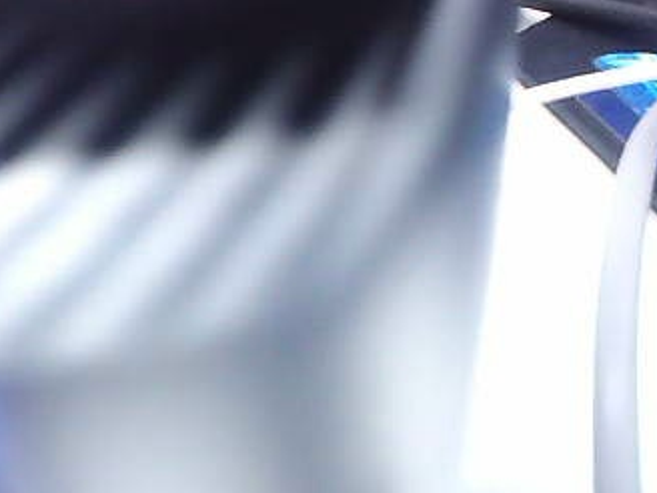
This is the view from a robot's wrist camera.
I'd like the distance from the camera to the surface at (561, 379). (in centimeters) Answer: About 20.6 centimeters.
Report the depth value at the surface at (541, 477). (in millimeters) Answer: About 191 millimeters.
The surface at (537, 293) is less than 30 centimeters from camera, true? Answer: Yep.
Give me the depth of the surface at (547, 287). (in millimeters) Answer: About 222 millimeters.
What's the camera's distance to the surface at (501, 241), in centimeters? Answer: About 23.0 centimeters.
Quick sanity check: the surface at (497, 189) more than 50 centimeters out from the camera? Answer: Nope.
